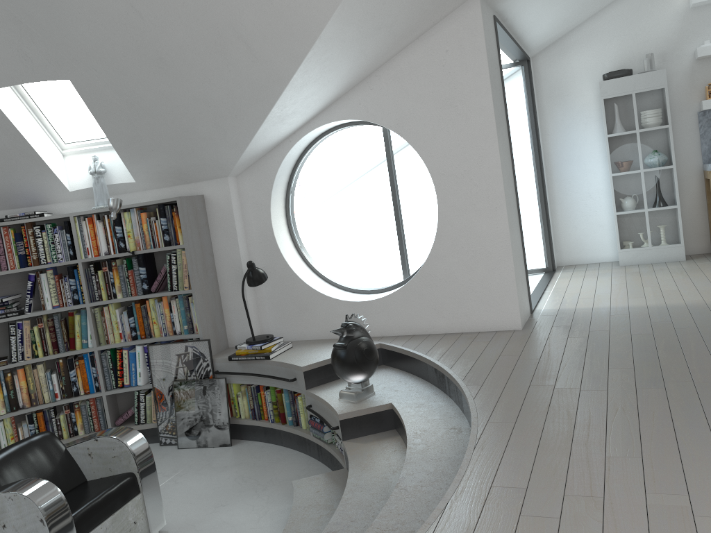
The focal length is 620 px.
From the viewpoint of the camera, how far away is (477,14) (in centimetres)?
439

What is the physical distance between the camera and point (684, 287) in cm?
516

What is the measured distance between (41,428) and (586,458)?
4.52 m

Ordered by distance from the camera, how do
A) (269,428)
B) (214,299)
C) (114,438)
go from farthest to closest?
(214,299), (269,428), (114,438)

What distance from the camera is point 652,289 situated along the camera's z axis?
5.29 metres

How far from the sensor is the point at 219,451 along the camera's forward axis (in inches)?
193

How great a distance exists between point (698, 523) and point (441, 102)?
3328 mm

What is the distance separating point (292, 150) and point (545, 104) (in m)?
3.47

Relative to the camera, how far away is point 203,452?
493cm

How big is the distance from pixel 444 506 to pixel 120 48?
3320 mm

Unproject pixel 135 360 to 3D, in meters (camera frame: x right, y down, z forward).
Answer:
(-1.89, 0.96, 5.27)

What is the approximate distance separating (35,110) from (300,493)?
3.56 meters

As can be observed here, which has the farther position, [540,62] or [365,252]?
[365,252]

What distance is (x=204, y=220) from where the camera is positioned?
5306mm

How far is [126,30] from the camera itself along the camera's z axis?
3763 millimetres

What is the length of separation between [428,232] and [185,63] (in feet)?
126

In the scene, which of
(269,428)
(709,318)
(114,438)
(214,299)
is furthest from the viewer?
(214,299)

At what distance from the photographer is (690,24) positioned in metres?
6.47

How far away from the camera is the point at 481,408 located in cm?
309

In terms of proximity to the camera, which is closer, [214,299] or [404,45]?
[404,45]

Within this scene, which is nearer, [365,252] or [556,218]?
[556,218]

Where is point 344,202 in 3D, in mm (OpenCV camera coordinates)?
(-475, -1899, 25534)

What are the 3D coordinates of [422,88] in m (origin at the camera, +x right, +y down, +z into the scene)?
(0.50, -1.19, 4.61)
